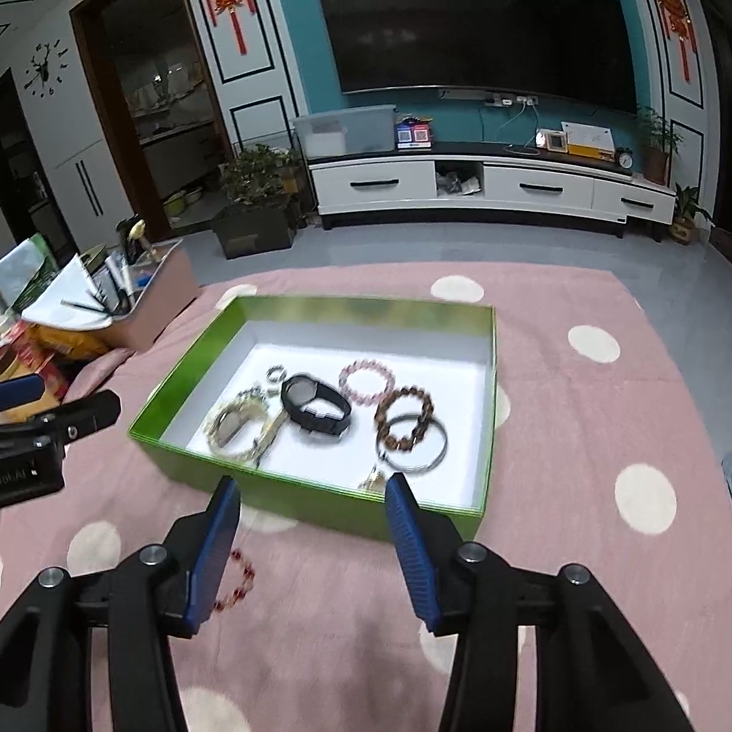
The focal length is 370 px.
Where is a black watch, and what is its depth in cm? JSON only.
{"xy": [301, 388], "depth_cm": 35.1}
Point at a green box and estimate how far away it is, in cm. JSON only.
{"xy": [345, 509], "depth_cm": 22.5}
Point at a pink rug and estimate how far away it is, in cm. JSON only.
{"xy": [321, 675], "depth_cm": 18.8}
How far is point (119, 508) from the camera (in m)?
0.315
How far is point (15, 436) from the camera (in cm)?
10.6
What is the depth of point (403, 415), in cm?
32.0
